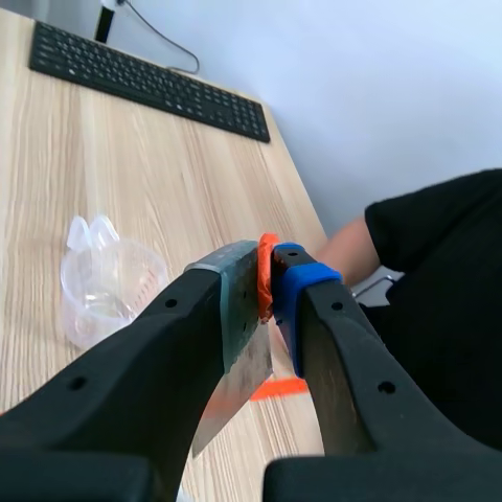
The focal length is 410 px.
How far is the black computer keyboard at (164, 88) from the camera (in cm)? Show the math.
Real size ≈ 40.8 cm
Opposite edges: (33, 44), (265, 122)
Apparent size = √((265 − 33)² + (122 − 44)²) = 245 px
Distance = focal length × real size ÷ apparent size = 410 × 40.8 ÷ 245 = 68.3 cm
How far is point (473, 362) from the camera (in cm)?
54.3
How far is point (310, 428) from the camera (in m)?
0.48
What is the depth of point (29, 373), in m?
0.36
